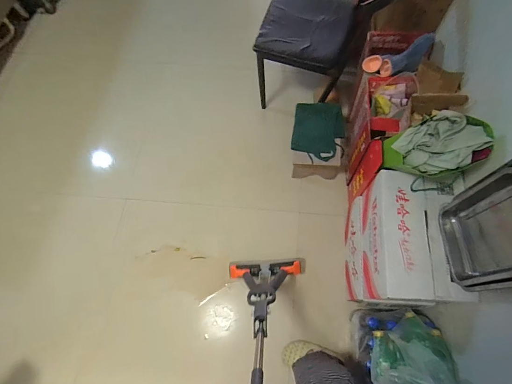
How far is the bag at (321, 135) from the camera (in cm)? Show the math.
Opposite edges: (322, 102), (322, 161)
Actual size: about 25.1 cm
Size in the image = 161 - 102 = 59 px
Focal length: about 300 px
Distance from the camera = focal length * actual size / size in the image = 300 * 25.1 / 59 = 127.6 cm
